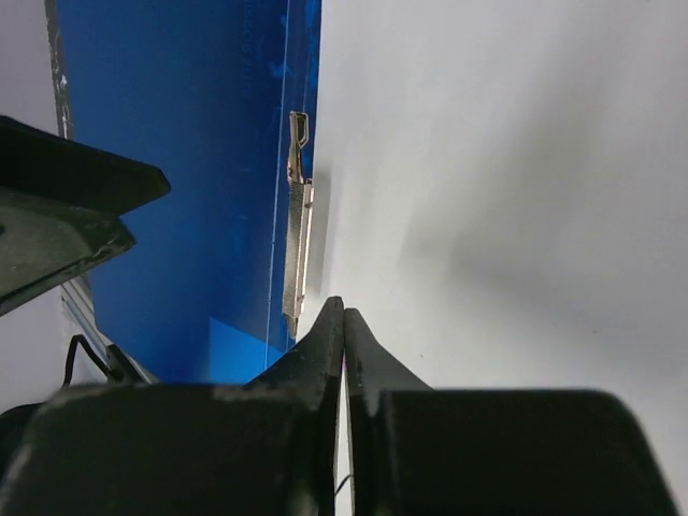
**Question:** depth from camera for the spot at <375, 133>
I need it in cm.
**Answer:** 18 cm

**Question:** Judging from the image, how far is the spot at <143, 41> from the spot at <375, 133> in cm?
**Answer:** 21 cm

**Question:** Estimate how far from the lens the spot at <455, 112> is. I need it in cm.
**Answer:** 16 cm

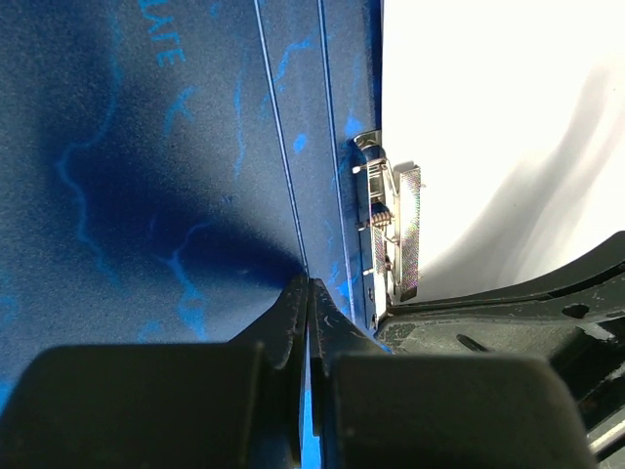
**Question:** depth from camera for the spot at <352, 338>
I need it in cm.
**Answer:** 9 cm

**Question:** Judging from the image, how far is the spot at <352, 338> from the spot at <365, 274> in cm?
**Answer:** 8 cm

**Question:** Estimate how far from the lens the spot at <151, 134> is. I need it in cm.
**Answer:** 10 cm

